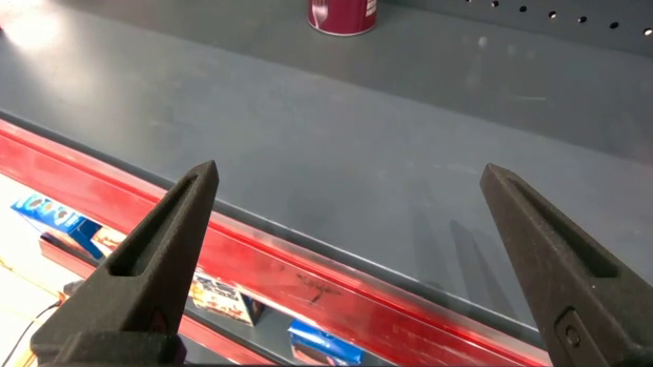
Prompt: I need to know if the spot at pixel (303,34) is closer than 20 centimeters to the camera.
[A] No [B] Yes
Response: [A] No

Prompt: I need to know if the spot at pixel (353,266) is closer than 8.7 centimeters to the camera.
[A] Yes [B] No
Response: [B] No

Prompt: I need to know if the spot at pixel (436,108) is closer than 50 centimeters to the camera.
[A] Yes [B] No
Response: [A] Yes

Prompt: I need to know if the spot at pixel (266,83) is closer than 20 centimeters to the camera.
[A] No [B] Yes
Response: [A] No

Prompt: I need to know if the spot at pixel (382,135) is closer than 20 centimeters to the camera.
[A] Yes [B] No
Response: [B] No

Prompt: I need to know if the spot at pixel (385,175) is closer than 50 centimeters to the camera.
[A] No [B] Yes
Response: [B] Yes

